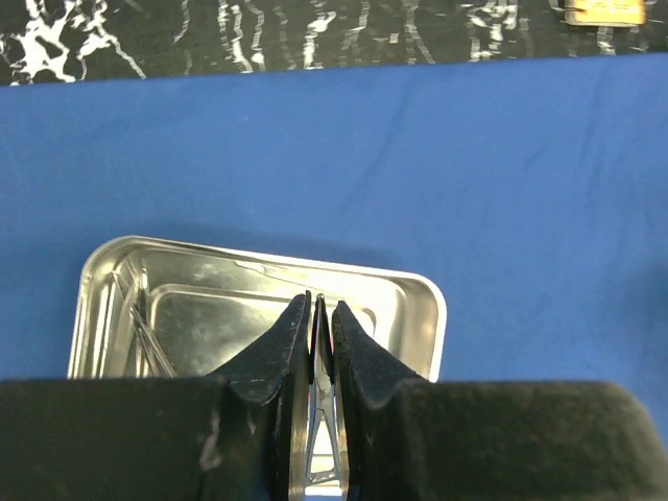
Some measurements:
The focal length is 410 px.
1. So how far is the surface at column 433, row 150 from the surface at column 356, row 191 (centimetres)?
roughly 7.6cm
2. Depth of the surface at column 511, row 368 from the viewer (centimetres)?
Looks like 36.3cm.
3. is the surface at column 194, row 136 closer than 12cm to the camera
No
